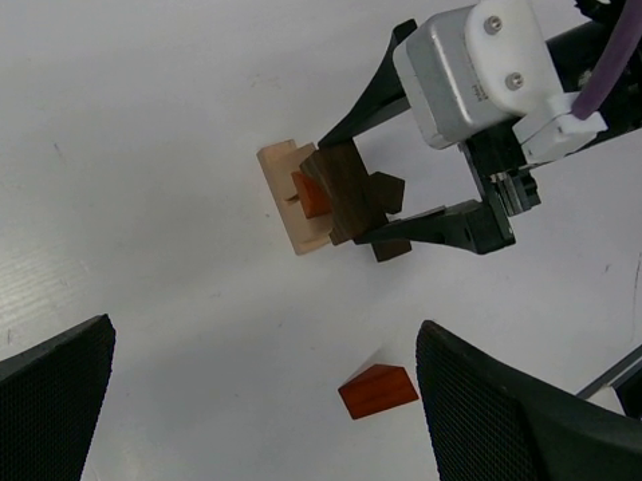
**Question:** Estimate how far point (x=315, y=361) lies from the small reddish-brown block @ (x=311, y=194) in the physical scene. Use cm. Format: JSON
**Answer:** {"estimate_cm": 13.8}

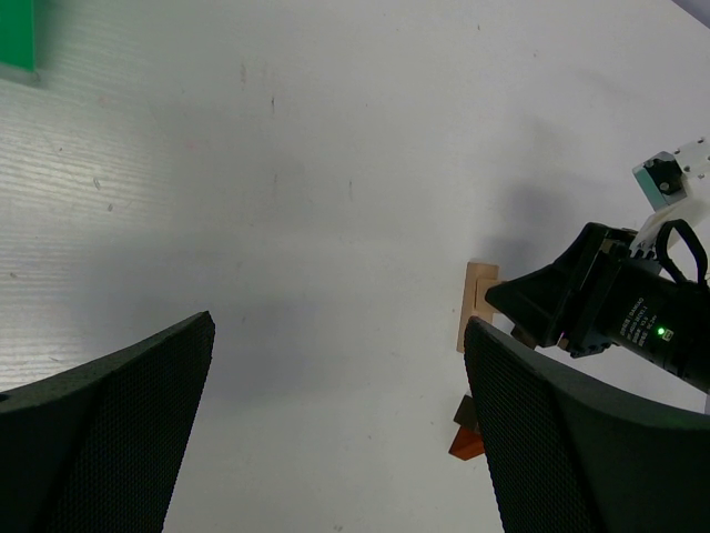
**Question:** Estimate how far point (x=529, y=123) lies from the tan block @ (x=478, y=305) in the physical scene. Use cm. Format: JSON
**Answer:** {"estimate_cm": 20.2}

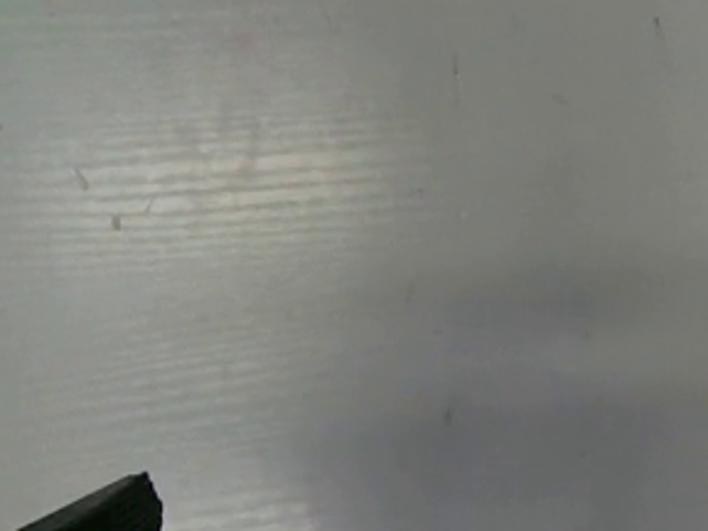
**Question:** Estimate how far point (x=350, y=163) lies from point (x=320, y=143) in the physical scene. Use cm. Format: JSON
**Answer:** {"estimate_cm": 1.1}

